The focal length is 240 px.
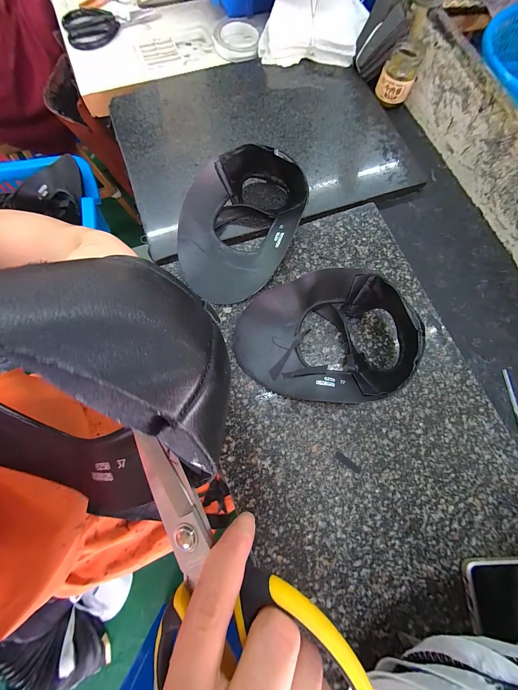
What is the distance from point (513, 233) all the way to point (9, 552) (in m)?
0.704

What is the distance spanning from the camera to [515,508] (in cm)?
28.7

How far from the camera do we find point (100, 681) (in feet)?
2.988

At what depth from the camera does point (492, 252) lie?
395 mm

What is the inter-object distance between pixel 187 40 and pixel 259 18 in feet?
0.555

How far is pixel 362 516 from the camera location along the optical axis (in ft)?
0.908

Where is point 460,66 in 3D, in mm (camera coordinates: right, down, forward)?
(316, -438, 375)

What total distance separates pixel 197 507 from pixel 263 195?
0.420 meters

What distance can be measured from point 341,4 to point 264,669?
846mm

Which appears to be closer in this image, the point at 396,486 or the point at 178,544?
the point at 178,544

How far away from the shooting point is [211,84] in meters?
0.456

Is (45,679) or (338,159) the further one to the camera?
(45,679)

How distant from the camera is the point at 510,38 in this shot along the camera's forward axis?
0.918 metres

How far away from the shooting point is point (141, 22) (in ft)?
1.689

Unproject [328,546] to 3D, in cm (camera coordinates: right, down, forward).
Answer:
(7.7, 22.6, 26.8)

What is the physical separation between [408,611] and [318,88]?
814 mm

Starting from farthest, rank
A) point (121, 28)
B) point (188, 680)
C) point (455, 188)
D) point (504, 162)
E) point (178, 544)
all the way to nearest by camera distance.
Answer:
point (121, 28) → point (455, 188) → point (504, 162) → point (178, 544) → point (188, 680)

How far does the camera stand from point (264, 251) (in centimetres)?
34.2

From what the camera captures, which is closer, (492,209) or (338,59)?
(492,209)

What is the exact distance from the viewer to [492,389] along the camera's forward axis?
340 mm

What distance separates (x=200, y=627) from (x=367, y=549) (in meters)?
0.250

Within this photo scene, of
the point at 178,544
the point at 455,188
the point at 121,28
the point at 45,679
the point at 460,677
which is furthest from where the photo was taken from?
the point at 45,679

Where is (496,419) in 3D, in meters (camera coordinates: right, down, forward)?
(0.309, 0.097, 0.311)
